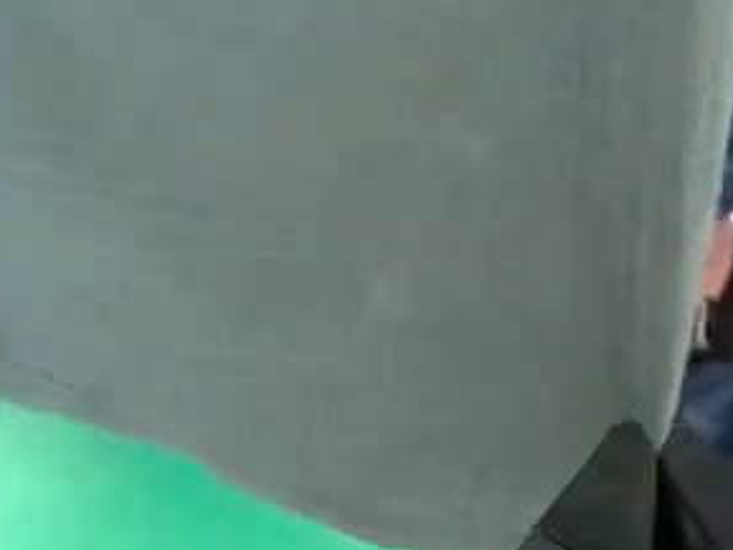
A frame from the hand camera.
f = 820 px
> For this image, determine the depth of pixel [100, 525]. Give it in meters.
It's about 0.290 meters away.
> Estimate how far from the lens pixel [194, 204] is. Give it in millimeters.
That's 262 millimeters.
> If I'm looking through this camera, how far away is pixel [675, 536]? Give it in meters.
It's 0.078 meters away.
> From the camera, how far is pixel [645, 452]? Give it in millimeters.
The camera is 89 millimeters from pixel [645, 452].
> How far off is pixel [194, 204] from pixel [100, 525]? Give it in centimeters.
Somewhere around 11.3 centimeters.
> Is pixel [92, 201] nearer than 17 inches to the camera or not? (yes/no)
yes
